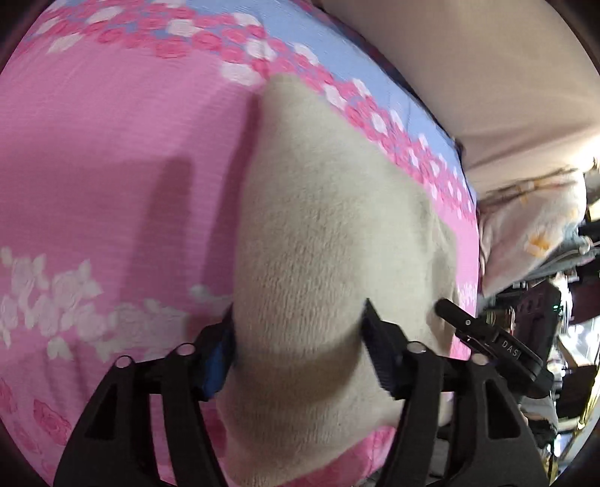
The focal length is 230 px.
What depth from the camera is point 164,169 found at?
4.73 inches

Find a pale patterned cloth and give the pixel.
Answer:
(533, 232)

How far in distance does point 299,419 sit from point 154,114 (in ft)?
0.649

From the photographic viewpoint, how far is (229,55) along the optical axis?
0.156 meters

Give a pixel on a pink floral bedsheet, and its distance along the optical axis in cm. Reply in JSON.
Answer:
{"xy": [113, 157], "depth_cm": 9.9}

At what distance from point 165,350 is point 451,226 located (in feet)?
1.790

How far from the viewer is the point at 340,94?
25.7 cm

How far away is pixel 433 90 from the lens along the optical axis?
1.239 ft

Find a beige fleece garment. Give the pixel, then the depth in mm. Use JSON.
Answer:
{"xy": [330, 239], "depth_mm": 107}

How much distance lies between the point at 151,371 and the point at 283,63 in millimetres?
282

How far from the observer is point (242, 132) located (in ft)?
0.519

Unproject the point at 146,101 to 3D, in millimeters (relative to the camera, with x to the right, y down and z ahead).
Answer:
(-108, -101, 112)

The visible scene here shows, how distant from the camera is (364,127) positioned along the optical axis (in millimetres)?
276

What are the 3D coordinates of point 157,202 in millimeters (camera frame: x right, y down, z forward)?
(-84, -25, 116)

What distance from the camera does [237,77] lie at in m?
0.159

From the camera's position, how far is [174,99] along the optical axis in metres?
0.125

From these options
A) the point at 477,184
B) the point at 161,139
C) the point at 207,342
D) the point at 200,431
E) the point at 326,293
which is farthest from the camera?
the point at 477,184

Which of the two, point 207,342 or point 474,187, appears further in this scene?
point 474,187

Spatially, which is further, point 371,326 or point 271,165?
point 271,165

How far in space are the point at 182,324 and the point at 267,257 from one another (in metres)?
0.070
